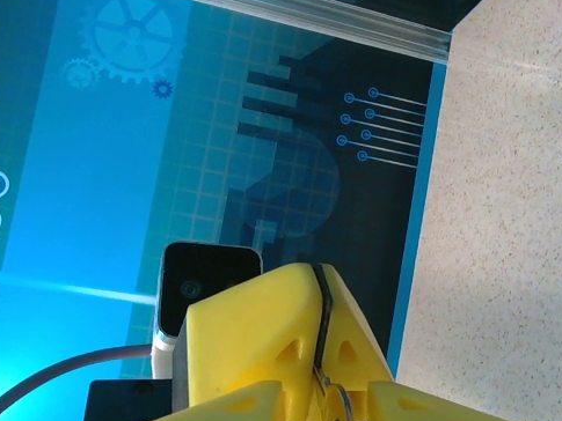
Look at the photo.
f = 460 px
the key located at <331, 413> depth (from camera)	9.5 cm.
deeper object, the point at <248, 275> vs the point at <250, 297>	The point at <248, 275>.
distance the key located at <331, 413> to the point at <250, 120>	67.9 cm.
